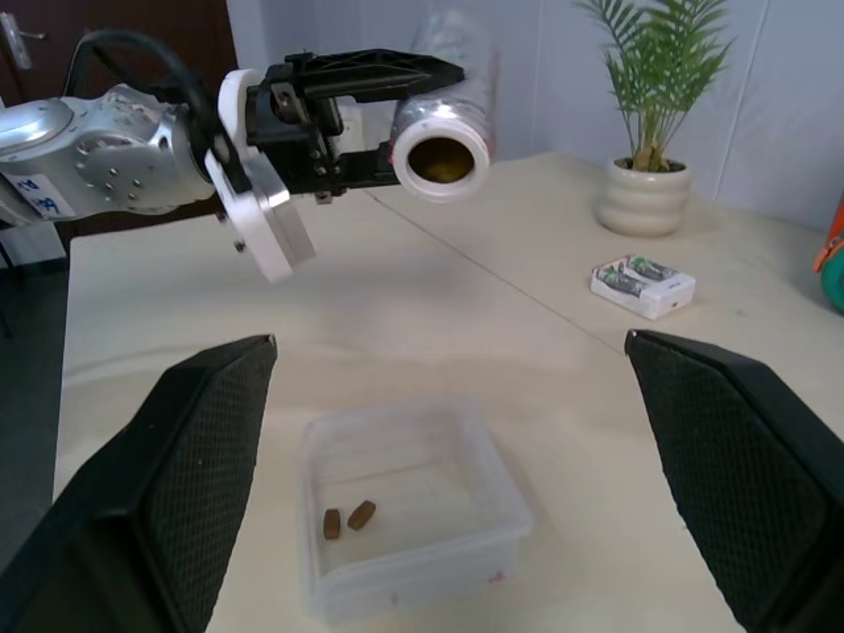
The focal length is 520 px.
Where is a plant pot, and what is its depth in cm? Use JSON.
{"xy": [640, 203], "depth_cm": 63.8}
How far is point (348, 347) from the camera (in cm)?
44.9
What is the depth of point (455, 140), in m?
0.252
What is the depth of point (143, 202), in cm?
29.6
